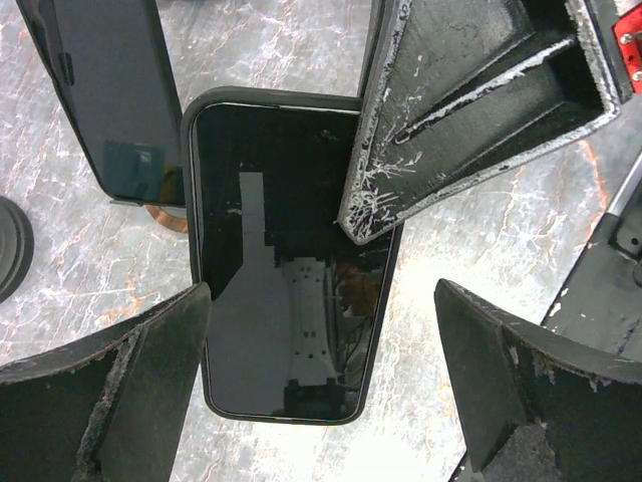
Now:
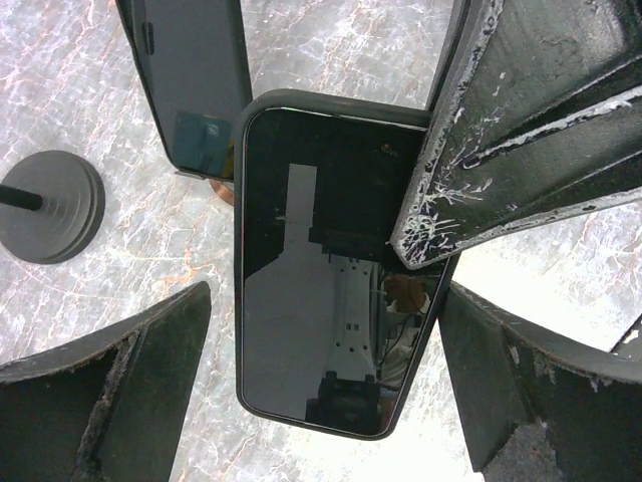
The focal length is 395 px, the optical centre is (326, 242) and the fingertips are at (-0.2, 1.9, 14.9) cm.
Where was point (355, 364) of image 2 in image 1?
[316, 369]
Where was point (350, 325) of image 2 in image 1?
[307, 333]
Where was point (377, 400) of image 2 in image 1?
[342, 403]
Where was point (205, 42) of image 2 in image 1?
[128, 70]
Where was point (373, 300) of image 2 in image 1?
[329, 307]
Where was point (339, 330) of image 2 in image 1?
[297, 339]
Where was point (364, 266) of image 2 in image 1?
[316, 273]
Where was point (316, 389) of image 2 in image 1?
[281, 398]
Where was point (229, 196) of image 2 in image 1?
[169, 221]
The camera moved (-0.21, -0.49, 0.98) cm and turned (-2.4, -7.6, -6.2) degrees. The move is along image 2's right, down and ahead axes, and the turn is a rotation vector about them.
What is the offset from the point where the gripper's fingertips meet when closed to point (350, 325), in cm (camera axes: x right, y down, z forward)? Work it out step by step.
Same point in image 1: (307, 333)
Lens distortion: small
With the camera's turn undone = (307, 333) rotated by (2.4, 7.6, 6.2) degrees = (351, 316)
Parallax in y = 316 − 325 = -9 px, too small to triangulate
Depth by eye ≈ 14.7 cm
Right of the camera = (x − centre x) × depth ÷ focal length = (350 − 326) × 14.7 ÷ 395 = 0.9 cm
Down from the camera = (y − centre y) × depth ÷ focal length = (325 − 242) × 14.7 ÷ 395 = 3.1 cm
From the fingertips = (right, down, depth) − fingertips = (0.9, 3.1, 14.7) − (-0.2, 1.9, 14.9) = (1.1, 1.2, -0.2) cm
Is that point where the fingertips would close? yes
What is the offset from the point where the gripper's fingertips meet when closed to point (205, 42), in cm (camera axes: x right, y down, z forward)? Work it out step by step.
Same point in image 1: (128, 70)
Lens distortion: small
With the camera's turn undone = (128, 70) rotated by (2.4, 7.6, 6.2) degrees = (206, 42)
Parallax in x = 206 − 205 = 1 px, too small to triangulate
Depth by eye ≈ 22.0 cm
Right of the camera ≈ -6.9 cm
Down from the camera ≈ -11.3 cm
From the fingertips = (right, down, depth) − fingertips = (-6.9, -11.3, 22.0) − (-0.2, 1.9, 14.9) = (-6.7, -13.2, 7.1) cm
Is that point where the fingertips would close? no
